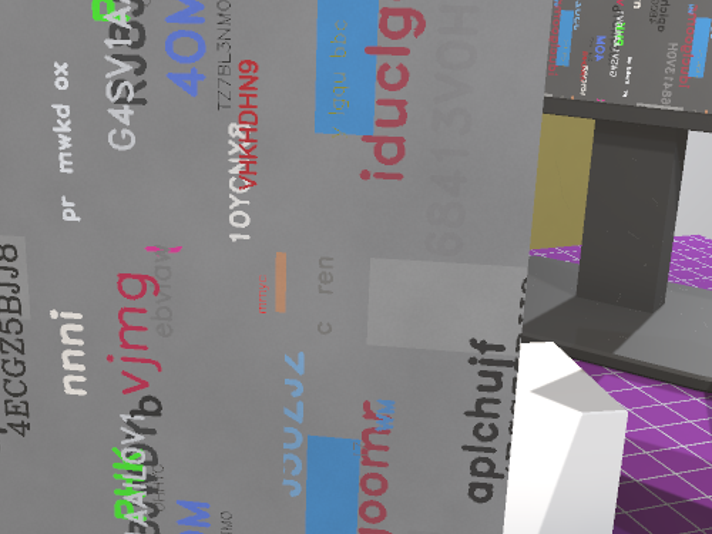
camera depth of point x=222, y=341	12in.
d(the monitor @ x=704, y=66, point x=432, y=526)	17in.
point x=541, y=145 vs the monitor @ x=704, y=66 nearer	The monitor @ x=704, y=66.
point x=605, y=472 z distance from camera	17in.
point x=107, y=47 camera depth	11in.
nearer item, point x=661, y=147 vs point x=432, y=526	Point x=432, y=526.
